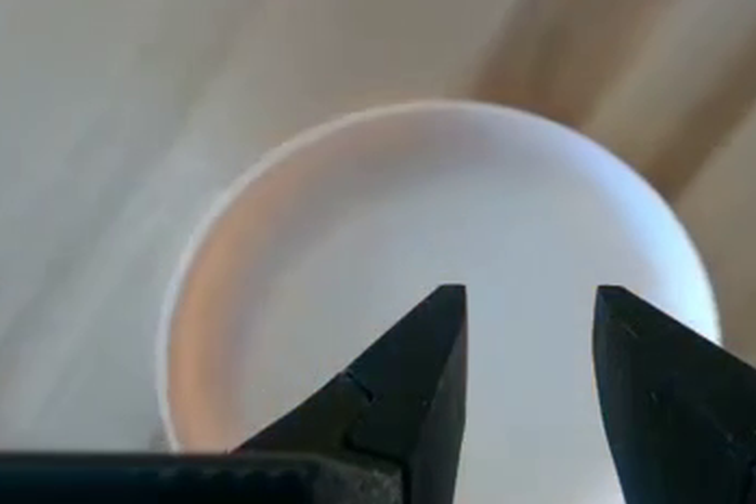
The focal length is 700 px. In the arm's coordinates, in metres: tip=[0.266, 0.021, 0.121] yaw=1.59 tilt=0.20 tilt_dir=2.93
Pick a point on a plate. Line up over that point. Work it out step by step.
Plate: pixel (423, 193)
Spot straight below the gripper: (487, 193)
Offset right in the picture ≈ -0.022 m
Offset up in the picture ≈ -0.001 m
Picture right, in the arm's axes = (cos(yaw), sin(yaw)) = (cos(1.59), sin(1.59)) = (-0.019, 1.000)
Picture up, in the arm's axes = (-sin(yaw), cos(yaw)) = (-1.000, -0.019)
Move = offset right * picture right + offset up * picture up = -0.022 * (-0.019, 1.000) + (-0.001) * (-1.000, -0.019) = (0.001, -0.022) m
New position = tip + move = (0.266, 0.021) + (0.001, -0.022) = (0.267, -0.001) m
Distance to move = sqrt(0.001^2 + (-0.022)^2) = 0.022 m
Lined up to begin with (within 0.02 m)? 0.022 >= 0.02, so no
